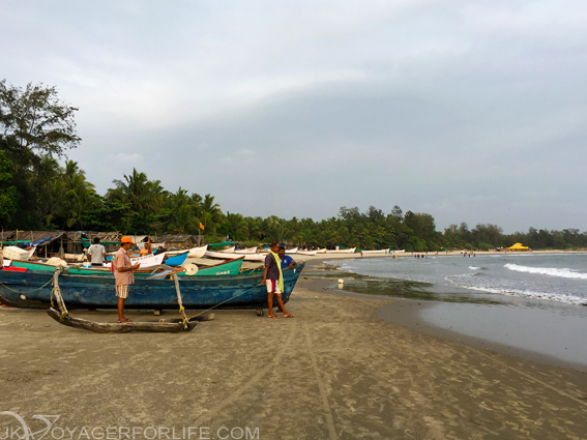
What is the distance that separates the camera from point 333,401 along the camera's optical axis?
438 centimetres

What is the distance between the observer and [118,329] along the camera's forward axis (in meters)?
7.19

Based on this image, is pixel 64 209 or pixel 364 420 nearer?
pixel 364 420

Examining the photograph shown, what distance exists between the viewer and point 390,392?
4.66 meters

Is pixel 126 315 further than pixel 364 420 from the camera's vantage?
Yes

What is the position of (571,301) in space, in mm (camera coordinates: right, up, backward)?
(11512, -3389, -14788)

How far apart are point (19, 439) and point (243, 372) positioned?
256cm

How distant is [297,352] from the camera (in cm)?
645

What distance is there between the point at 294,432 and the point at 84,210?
1677 inches

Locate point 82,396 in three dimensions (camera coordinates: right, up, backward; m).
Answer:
(-2.35, -1.97, -4.34)

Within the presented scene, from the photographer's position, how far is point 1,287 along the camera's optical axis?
32.7 feet

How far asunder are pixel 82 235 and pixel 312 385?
3418 cm

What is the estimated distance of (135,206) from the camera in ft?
141

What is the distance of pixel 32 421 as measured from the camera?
3.75 meters

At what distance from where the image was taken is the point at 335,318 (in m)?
10.2

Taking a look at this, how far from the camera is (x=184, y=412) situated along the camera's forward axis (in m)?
4.00

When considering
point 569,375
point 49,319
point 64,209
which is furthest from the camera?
point 64,209

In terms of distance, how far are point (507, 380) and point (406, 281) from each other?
1938 cm

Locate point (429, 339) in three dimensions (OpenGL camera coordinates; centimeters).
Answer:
(294, -258, -794)

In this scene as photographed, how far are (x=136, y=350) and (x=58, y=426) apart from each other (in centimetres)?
256

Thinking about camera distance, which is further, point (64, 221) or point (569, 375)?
point (64, 221)

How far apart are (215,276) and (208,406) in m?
6.05

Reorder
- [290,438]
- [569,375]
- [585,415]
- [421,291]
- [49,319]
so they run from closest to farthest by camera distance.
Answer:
[290,438]
[585,415]
[569,375]
[49,319]
[421,291]
